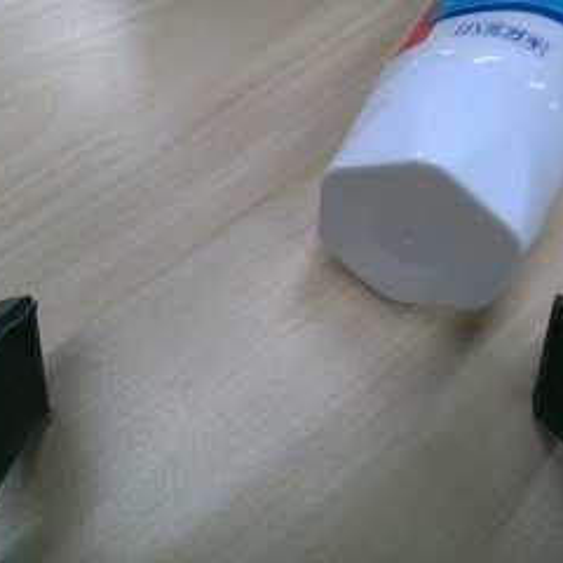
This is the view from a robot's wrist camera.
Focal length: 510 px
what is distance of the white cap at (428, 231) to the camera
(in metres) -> 0.084 metres
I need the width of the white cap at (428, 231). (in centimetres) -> 3.3 centimetres
